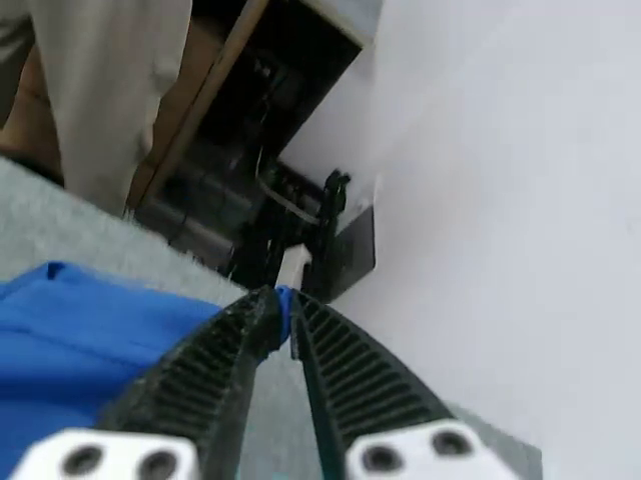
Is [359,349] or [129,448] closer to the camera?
[129,448]

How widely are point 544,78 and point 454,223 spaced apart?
343mm

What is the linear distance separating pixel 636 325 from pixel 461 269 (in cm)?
35.0

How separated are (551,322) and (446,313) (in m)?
0.22

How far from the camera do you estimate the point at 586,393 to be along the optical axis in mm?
574

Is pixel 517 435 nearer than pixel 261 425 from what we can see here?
No

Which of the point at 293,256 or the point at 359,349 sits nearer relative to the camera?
the point at 359,349

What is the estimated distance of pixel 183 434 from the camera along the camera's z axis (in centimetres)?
8.0

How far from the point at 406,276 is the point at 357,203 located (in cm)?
46.4

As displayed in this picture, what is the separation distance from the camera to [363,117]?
1418 mm

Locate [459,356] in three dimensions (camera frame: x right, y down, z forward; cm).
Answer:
(25.0, 21.1, 78.8)

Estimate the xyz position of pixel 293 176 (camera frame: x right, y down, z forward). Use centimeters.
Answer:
(-7.1, -20.0, 156.2)

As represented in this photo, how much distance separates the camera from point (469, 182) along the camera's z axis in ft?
3.28

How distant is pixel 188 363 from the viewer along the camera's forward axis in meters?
0.10

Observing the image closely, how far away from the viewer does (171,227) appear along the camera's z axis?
4.505 ft

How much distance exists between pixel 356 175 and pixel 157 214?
0.66 metres

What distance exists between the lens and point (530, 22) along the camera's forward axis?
105.7 centimetres

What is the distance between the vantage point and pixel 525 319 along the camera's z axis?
709 mm

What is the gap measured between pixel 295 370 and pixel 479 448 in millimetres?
373

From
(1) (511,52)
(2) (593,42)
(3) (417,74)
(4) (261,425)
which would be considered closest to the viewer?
(4) (261,425)

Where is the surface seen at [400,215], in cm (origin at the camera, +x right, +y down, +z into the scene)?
(22.4, -5.0, 118.9)

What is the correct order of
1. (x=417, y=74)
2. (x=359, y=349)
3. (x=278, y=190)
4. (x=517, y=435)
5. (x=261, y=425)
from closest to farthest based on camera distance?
(x=359, y=349) < (x=261, y=425) < (x=517, y=435) < (x=417, y=74) < (x=278, y=190)

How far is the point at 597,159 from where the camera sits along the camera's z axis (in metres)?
0.73
